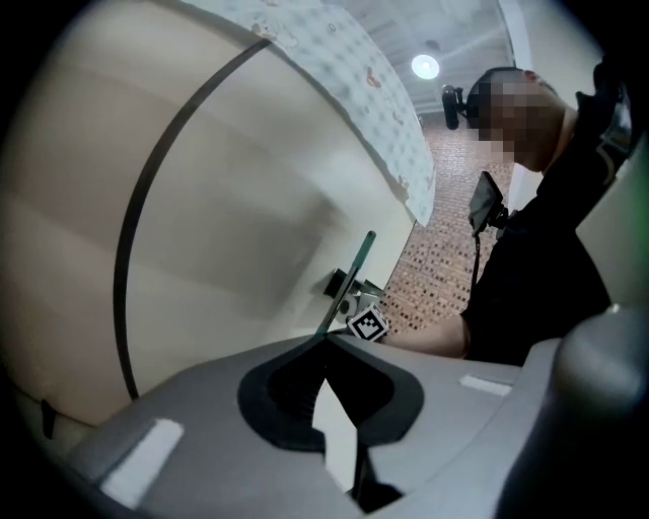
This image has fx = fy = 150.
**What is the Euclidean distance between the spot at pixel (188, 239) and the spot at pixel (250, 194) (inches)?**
5.7 inches

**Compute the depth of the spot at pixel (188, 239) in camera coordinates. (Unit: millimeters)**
223 millimeters

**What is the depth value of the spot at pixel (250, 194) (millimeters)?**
266 millimeters

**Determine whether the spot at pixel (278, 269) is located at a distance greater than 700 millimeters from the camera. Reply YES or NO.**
NO

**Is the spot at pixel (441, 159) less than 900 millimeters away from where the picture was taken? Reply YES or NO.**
NO

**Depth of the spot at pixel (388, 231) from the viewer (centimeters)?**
58.5 centimeters

